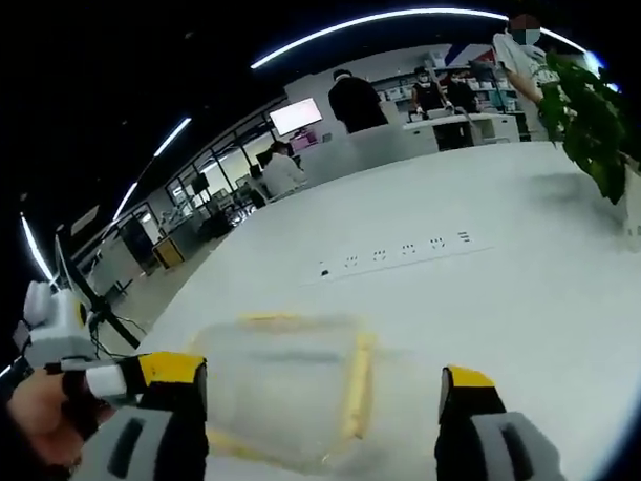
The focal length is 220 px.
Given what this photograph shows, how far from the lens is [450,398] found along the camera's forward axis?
0.198 ft

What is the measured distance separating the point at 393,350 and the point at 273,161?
2.31 meters

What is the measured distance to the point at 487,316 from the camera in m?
0.15

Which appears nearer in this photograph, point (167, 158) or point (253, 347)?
point (253, 347)

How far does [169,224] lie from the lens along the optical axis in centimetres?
434.0

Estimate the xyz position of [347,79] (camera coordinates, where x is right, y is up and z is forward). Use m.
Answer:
(0.260, 1.591, 1.730)

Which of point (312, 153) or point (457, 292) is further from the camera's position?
point (312, 153)

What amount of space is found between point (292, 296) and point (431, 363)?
21.6cm

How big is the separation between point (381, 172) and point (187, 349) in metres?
0.73

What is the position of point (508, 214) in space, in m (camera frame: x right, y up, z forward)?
(0.296, 0.050, 0.255)

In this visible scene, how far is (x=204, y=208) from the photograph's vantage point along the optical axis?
16.084 feet

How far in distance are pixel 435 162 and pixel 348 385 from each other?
2.227 ft

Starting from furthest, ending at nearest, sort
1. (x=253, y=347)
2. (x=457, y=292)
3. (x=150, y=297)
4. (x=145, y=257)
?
1. (x=145, y=257)
2. (x=150, y=297)
3. (x=253, y=347)
4. (x=457, y=292)

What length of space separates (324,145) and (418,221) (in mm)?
644

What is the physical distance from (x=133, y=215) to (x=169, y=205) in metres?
1.18

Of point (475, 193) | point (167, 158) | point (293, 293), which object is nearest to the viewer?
point (293, 293)

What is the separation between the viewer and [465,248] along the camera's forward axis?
9.63 inches

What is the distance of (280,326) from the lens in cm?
26.8

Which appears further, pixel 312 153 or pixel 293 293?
pixel 312 153

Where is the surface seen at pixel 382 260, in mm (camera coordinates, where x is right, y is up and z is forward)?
(86, -28, 299)

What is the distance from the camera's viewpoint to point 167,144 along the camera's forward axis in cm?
346.4

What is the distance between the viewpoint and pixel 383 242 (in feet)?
1.12

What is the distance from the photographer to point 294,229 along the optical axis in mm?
561
